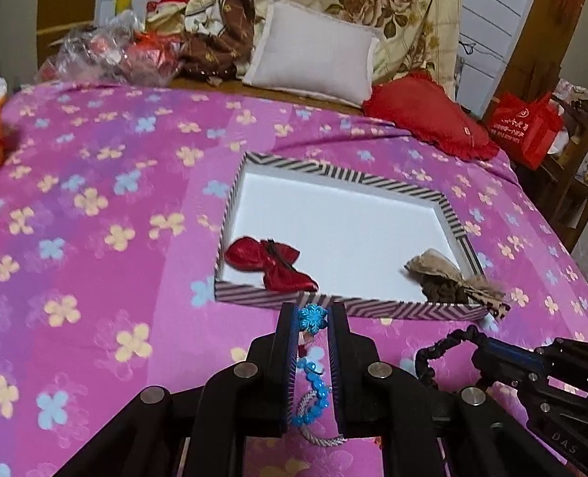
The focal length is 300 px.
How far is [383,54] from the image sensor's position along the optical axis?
0.915 meters

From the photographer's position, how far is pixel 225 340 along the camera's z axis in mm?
260

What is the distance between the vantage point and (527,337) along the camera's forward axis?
1.051ft

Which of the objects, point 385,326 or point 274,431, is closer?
point 274,431

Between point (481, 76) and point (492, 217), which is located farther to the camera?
point (481, 76)

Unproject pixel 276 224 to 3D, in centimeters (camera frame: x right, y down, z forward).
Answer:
(-2.2, -1.8, 37.8)

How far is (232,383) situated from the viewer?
7.4 centimetres

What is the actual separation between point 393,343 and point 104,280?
30.7cm

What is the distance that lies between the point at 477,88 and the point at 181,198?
4.451 ft

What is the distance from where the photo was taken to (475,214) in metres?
0.515

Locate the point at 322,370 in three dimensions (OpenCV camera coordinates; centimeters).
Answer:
(2.5, 11.9, 25.5)

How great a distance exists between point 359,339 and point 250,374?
3.8 centimetres

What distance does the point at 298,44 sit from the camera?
0.812 m

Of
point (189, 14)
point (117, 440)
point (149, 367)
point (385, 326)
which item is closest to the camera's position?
point (117, 440)

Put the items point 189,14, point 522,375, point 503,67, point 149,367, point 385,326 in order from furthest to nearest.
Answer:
point 503,67 → point 189,14 → point 385,326 → point 149,367 → point 522,375

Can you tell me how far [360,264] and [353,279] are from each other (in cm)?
2.7

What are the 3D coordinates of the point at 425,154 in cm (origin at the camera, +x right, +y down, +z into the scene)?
(31.0, -20.0, 65.4)

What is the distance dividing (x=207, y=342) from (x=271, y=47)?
2.900 feet

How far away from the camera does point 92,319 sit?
0.237m

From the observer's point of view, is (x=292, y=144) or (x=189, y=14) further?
(x=189, y=14)

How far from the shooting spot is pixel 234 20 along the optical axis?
0.747 meters

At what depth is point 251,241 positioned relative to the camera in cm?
32.3

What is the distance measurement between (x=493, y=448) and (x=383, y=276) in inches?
12.41
